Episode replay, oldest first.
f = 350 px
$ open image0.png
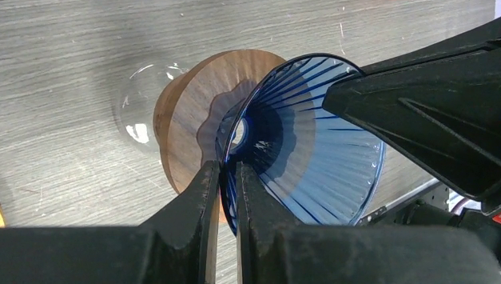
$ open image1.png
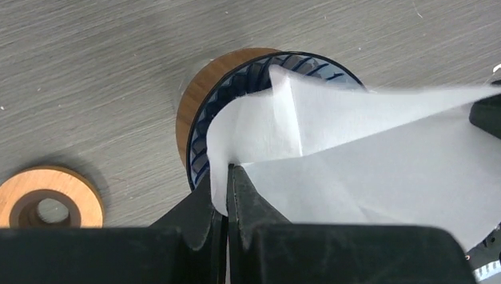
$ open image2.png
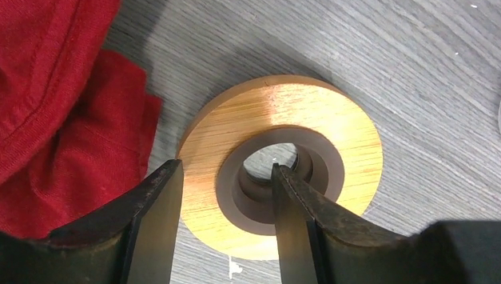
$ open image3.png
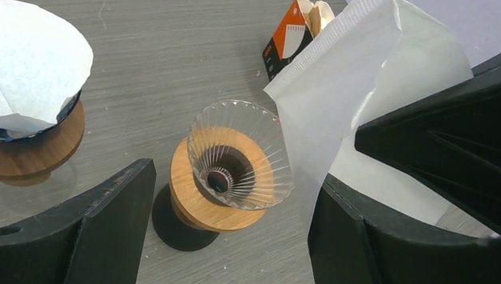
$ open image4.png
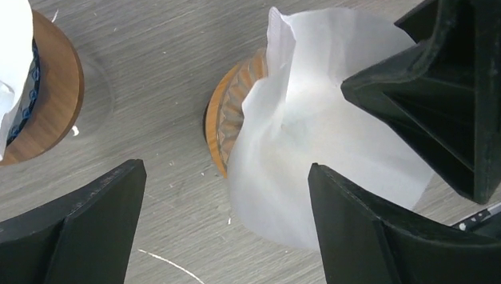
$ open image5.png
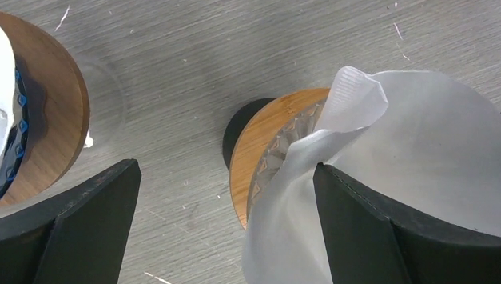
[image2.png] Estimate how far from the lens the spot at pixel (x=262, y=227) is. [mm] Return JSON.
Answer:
{"answer_mm": 174}
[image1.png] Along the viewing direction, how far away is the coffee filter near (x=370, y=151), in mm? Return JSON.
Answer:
{"answer_mm": 145}
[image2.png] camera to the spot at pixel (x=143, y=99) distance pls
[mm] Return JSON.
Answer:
{"answer_mm": 144}
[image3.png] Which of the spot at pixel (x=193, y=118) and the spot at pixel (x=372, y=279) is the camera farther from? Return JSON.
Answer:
{"answer": "spot at pixel (x=193, y=118)"}
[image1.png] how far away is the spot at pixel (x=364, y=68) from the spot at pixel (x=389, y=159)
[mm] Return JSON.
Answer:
{"answer_mm": 256}
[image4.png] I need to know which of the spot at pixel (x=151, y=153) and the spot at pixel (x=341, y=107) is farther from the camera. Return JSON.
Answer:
{"answer": "spot at pixel (x=151, y=153)"}
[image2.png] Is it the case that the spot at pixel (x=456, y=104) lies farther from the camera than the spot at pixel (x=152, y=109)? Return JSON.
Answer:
{"answer": true}
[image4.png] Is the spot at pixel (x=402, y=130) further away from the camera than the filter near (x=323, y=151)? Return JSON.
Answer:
{"answer": false}
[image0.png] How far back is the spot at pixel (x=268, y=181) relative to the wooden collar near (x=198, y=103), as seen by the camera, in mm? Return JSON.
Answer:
{"answer_mm": 26}
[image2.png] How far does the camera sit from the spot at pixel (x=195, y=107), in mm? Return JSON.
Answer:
{"answer_mm": 164}
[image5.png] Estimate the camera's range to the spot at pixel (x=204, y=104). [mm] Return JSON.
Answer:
{"answer_mm": 319}
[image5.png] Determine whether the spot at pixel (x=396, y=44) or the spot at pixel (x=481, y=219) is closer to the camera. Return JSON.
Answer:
{"answer": "spot at pixel (x=481, y=219)"}
